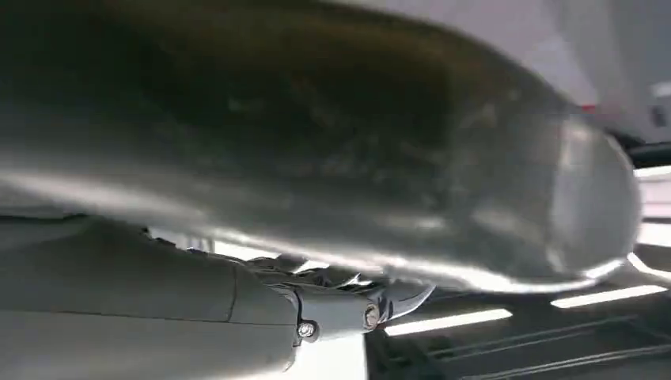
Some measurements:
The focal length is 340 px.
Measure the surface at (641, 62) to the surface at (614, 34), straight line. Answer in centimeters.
Approximately 8.9 centimeters
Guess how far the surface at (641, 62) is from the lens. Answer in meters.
Approximately 0.768 meters
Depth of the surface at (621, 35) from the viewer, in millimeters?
Approximately 767 millimeters
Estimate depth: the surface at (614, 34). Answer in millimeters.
Approximately 769 millimeters
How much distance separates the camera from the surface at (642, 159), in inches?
Approximately 30.7 inches
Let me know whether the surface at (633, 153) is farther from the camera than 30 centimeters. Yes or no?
Yes
